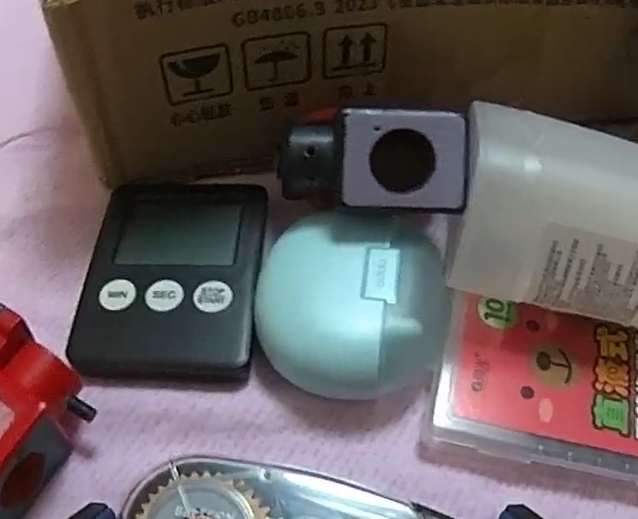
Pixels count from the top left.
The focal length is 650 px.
**Question:** What's the z-distance of point (552,254) from the camera?
**Answer:** The depth is 153 mm.

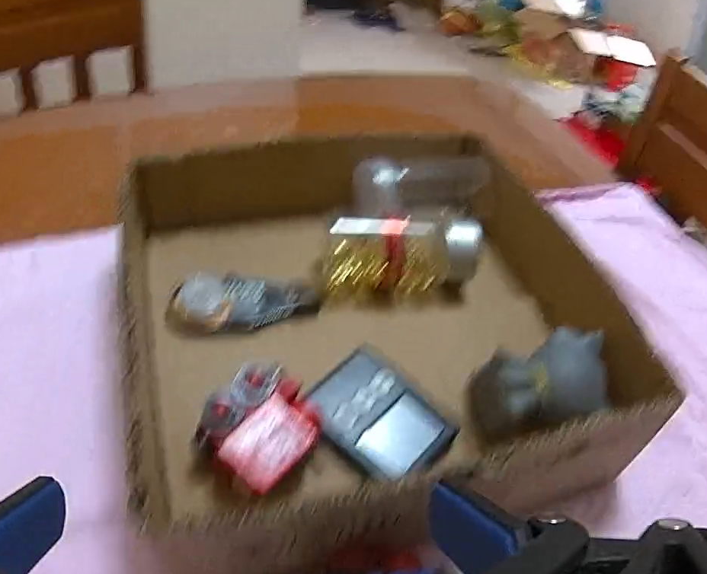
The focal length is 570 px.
**Question:** What's the z-distance of point (559,14) from the camera?
**Answer:** The depth is 2957 mm.

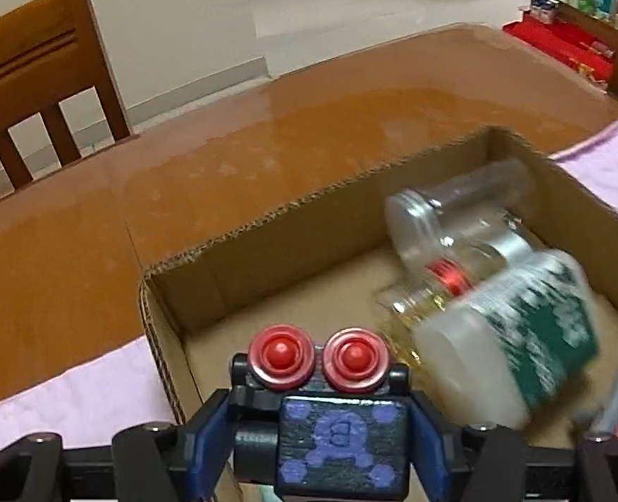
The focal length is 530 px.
**Question:** What's the z-distance of point (288,179) from the camera?
**Answer:** The depth is 431 mm.

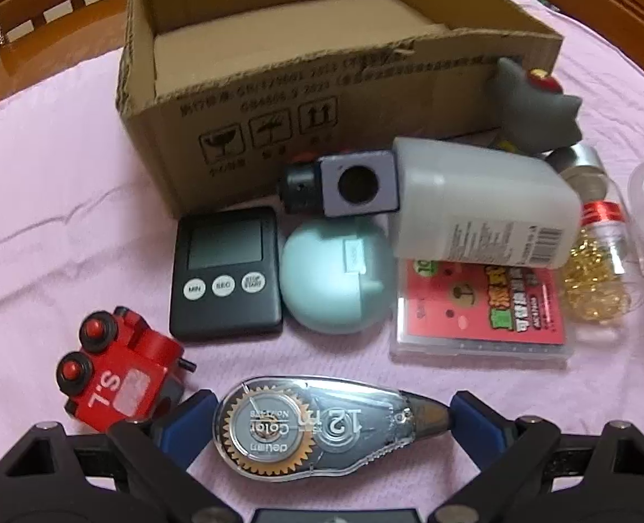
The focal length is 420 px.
**Question:** What's the z-distance of point (320,199) from the camera?
**Answer:** The depth is 175 mm.

